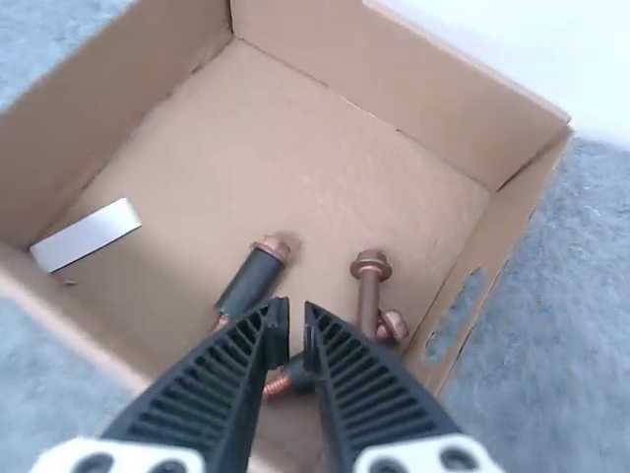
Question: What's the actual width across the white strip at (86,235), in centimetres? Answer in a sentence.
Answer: Side to side, the width of the white strip at (86,235) is about 1.9 centimetres.

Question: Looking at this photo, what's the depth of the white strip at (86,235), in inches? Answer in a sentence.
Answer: The camera sees the white strip at (86,235) at a depth of 8.7 inches.

